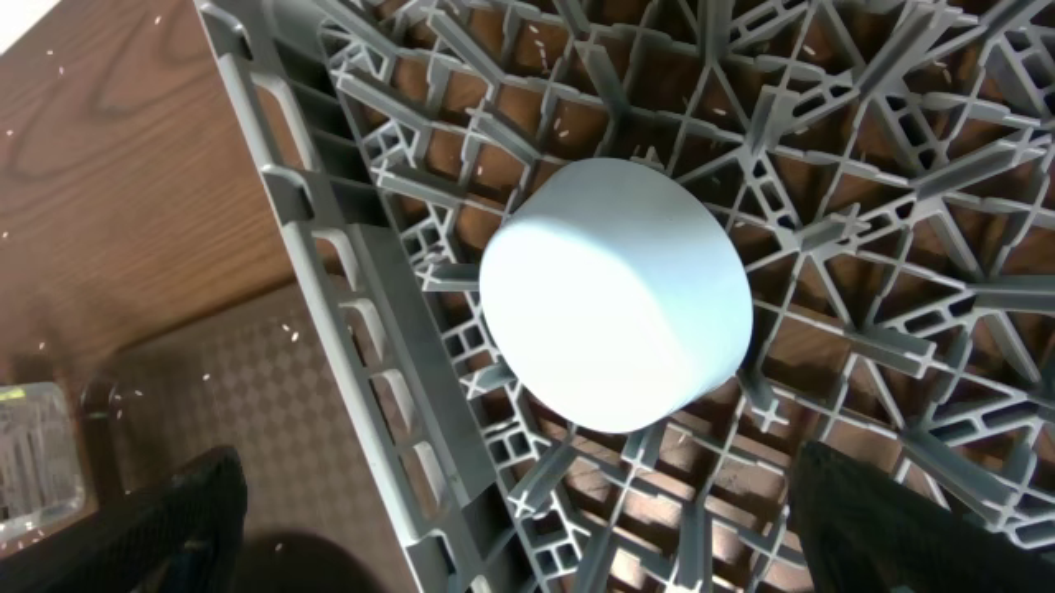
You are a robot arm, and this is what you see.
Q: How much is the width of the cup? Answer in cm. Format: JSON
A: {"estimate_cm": 10}
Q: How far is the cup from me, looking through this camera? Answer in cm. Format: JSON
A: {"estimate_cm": 19}
